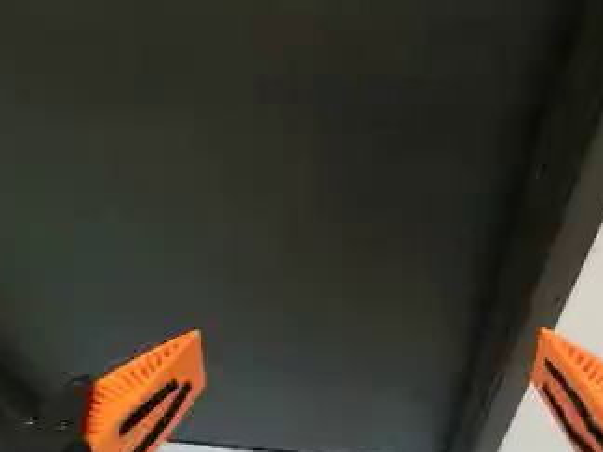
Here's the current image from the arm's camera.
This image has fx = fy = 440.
how far away is the surface at (592, 136) from the camera in this shot
Answer in cm. Digits only.
35.3
Please report the distance between the lens and the surface at (577, 201). Answer in cm. Digits only.
38.9
Range to the surface at (207, 289) (cm)? Digits only.
66.9
How far does the surface at (397, 233) lie from the point of view of this shot (cm)? Digits only.
54.4
